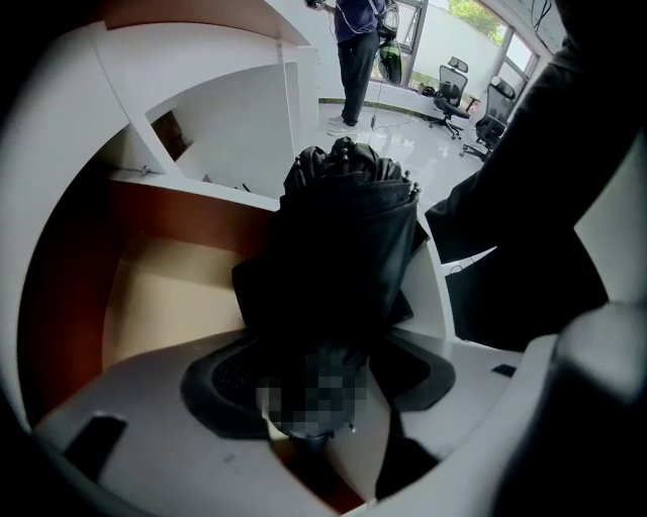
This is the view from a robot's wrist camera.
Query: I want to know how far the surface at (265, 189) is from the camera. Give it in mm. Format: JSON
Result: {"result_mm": 683}
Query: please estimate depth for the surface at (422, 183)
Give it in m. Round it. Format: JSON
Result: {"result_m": 1.14}
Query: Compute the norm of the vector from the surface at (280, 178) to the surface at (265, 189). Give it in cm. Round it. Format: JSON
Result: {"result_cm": 10}
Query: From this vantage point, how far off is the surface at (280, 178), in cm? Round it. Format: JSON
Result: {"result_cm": 65}
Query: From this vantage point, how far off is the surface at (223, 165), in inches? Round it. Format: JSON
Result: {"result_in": 20}
